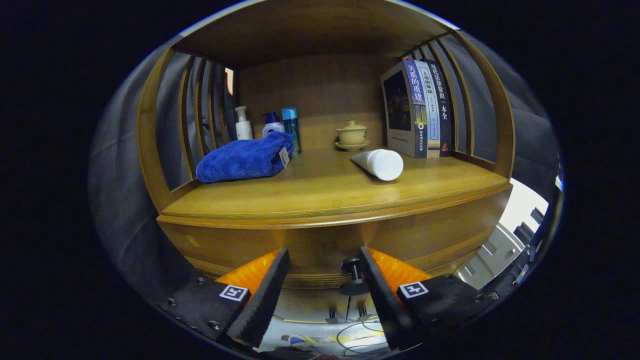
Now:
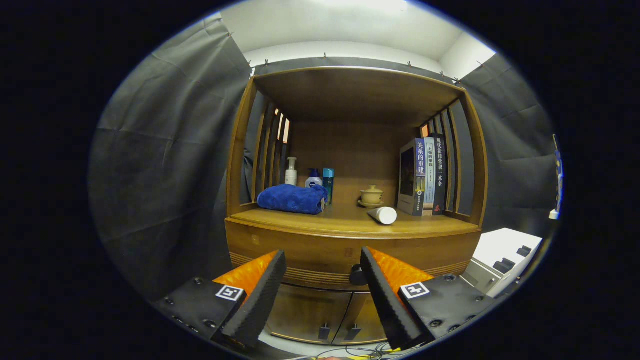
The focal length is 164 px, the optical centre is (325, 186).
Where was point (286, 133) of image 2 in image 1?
[230, 83]
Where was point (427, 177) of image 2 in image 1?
[427, 106]
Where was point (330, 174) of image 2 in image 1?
[292, 115]
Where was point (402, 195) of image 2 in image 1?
[393, 131]
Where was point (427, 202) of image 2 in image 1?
[432, 139]
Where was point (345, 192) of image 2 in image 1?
[316, 134]
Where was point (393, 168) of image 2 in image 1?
[375, 99]
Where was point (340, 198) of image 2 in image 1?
[311, 142]
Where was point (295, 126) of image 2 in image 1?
[240, 74]
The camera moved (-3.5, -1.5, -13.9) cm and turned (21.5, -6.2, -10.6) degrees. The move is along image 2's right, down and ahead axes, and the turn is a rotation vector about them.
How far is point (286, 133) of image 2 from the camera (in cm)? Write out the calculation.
Match in image 1: (230, 83)
Lens distortion: too large to triangulate
Depth by eye: about 59.2 cm
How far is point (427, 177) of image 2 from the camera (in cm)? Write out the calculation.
Match in image 1: (427, 106)
Lens distortion: too large to triangulate
Depth by eye: about 39.9 cm
